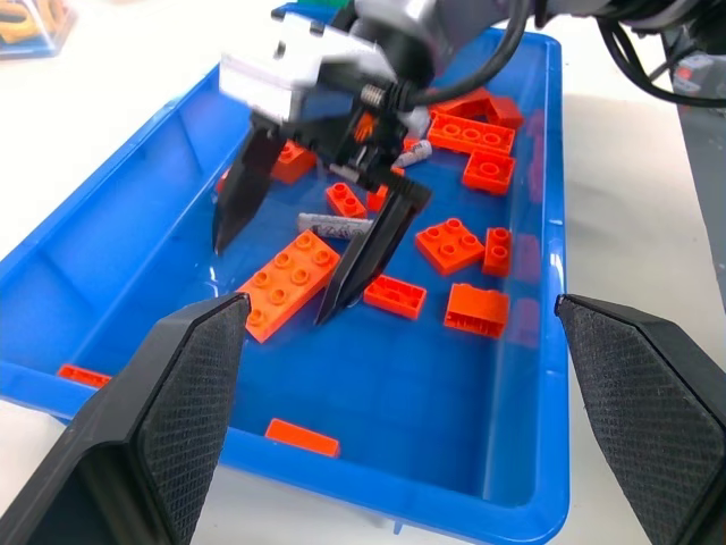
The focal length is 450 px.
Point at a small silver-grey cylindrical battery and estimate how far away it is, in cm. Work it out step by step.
Position in the image: (422, 150)
Endpoints: (399, 166), (430, 143)
Apparent size = sqrt((430 - 399)**2 + (166 - 143)**2) = 39 px
Physical size ~ 2.8 cm
Depth = focal length * physical size / apparent size = 450 * 2.8 / 39 = 32.3 cm
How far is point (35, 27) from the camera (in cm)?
42.9
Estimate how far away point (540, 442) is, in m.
0.139
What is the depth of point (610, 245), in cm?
28.1
